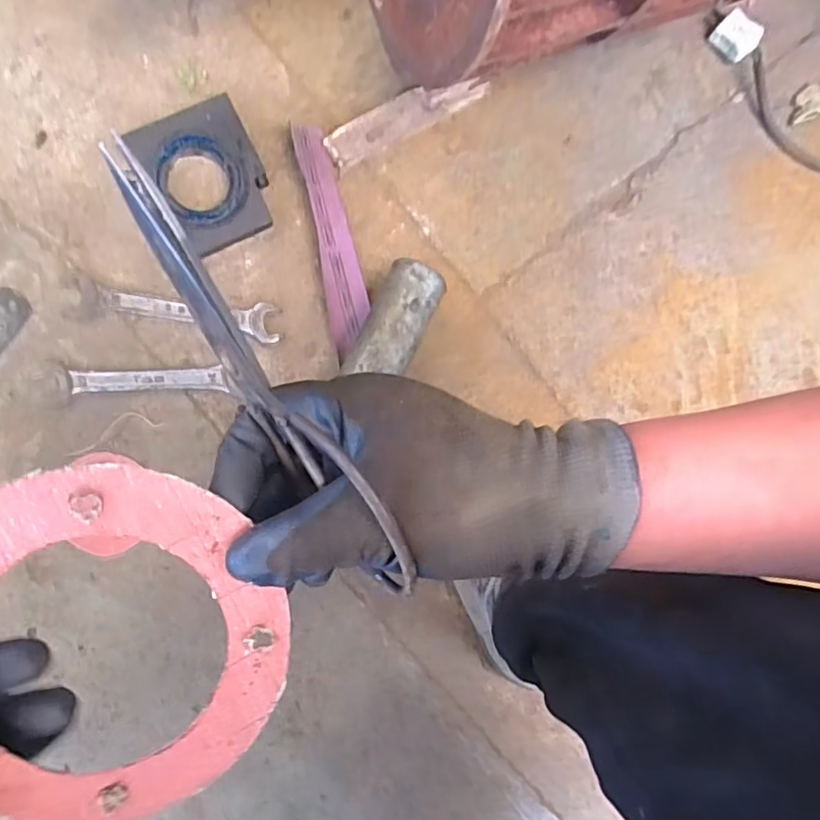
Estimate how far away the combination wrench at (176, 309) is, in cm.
59.4
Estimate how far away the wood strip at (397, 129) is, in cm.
61.7
